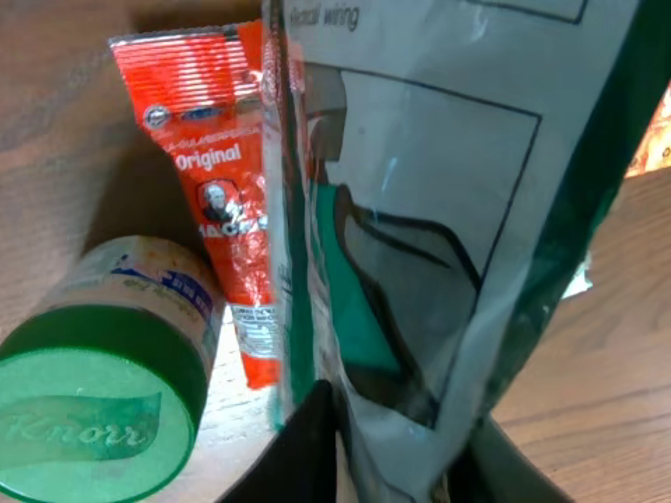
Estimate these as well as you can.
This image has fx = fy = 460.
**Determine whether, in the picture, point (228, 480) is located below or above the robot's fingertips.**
below

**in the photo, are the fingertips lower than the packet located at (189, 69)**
yes

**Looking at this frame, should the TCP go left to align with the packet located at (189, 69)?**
yes

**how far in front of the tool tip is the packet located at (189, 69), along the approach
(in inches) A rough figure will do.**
4in

